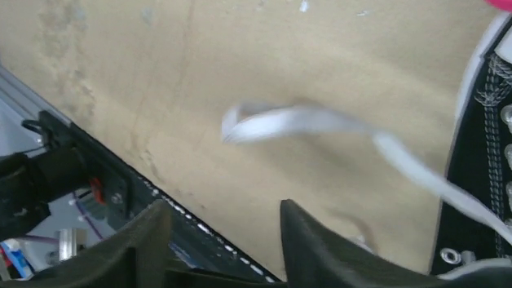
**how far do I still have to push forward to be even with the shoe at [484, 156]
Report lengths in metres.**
0.022

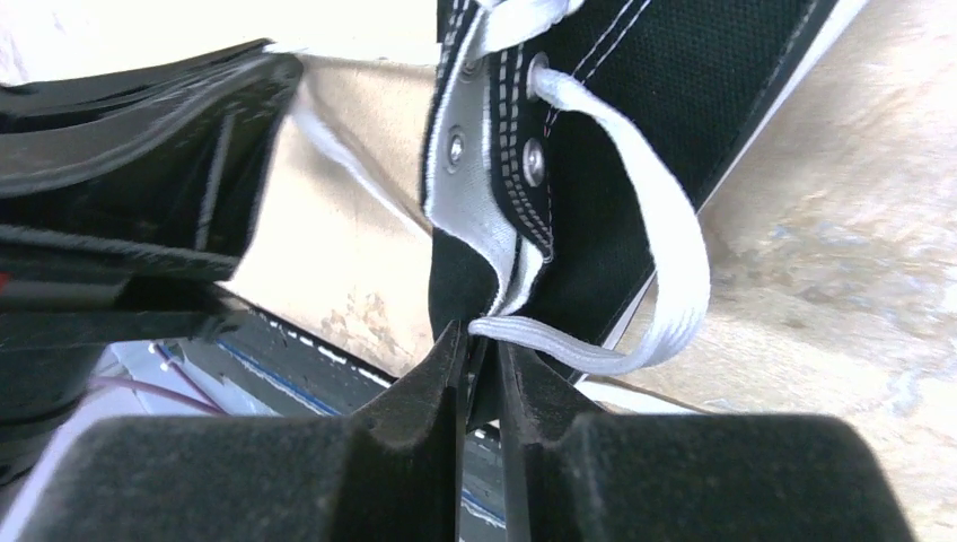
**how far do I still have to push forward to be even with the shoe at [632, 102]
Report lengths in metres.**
0.022

